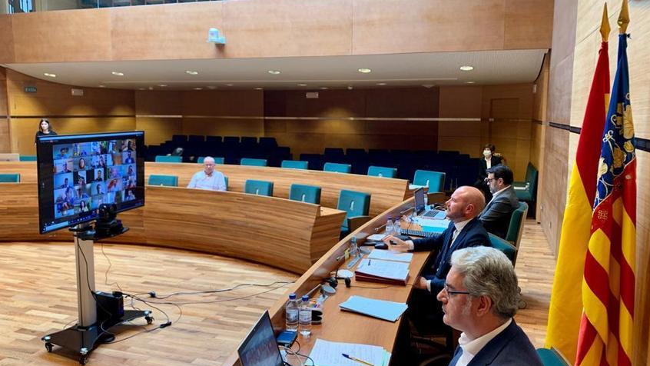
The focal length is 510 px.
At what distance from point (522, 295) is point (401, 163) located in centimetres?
624

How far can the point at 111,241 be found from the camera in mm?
7206

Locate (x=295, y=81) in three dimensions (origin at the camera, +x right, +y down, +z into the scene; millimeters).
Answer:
(-690, -2375, 11897)

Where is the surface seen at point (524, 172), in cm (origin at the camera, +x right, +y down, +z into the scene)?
(487, -25, 1245)

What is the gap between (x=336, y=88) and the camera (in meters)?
14.5

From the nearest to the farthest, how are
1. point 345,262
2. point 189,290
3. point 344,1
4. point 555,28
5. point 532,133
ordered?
point 345,262, point 189,290, point 555,28, point 344,1, point 532,133

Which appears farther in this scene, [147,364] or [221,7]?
[221,7]

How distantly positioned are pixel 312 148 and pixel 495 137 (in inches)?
205

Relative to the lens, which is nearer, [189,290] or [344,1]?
[189,290]

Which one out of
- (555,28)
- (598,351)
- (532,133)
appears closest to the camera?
(598,351)

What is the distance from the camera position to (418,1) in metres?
7.48

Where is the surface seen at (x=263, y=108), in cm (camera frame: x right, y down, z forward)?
(-188, -227, 1546)

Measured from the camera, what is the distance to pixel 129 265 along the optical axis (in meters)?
6.17

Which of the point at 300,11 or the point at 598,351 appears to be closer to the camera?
the point at 598,351

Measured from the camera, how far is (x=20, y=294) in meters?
5.19

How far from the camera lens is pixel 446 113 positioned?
13.5m

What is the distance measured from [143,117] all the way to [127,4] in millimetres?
7511

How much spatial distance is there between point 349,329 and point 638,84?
1.77 metres

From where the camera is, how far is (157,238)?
6998 mm

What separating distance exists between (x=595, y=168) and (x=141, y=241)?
6101 mm

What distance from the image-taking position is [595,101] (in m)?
2.45

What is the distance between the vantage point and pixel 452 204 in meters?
3.34

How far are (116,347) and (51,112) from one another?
33.9ft
